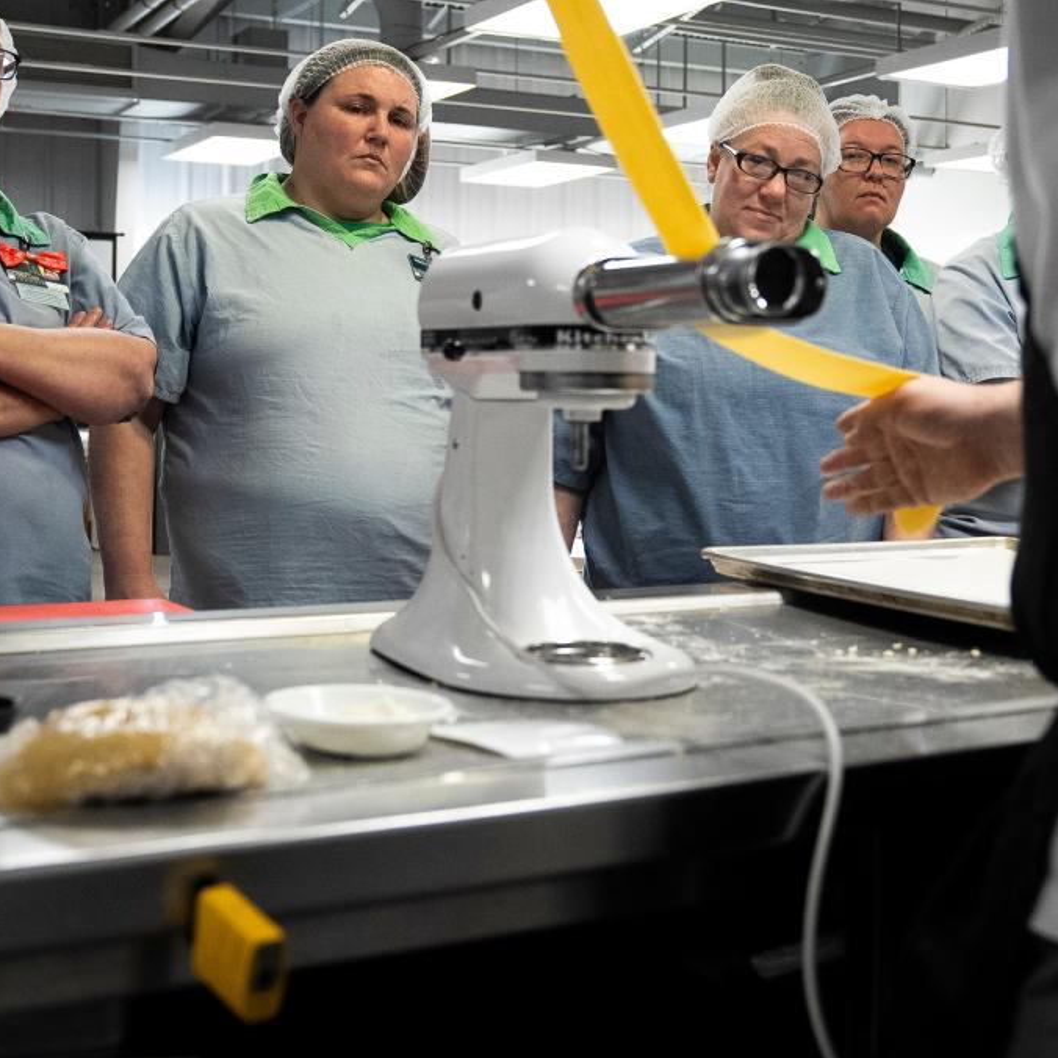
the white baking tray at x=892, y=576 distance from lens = 2.1 m
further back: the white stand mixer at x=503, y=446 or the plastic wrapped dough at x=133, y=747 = The white stand mixer
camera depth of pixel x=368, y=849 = 1.3 m
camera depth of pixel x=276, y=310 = 3.0 m
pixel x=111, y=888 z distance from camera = 1.2 m
